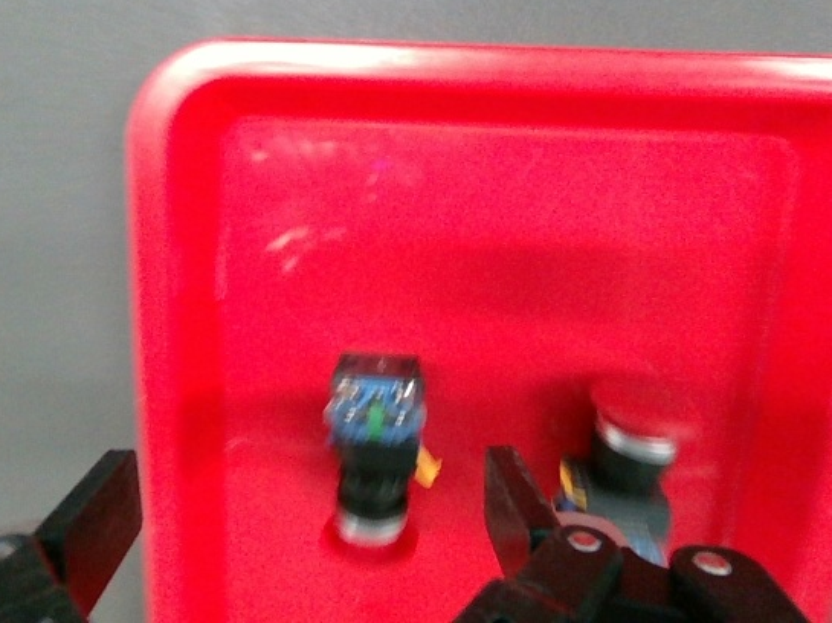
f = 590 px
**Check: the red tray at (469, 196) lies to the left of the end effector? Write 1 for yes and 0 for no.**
0

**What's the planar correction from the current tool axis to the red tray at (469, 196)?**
right 5.6 cm, then up 8.2 cm

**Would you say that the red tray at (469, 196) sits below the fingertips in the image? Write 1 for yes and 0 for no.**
0

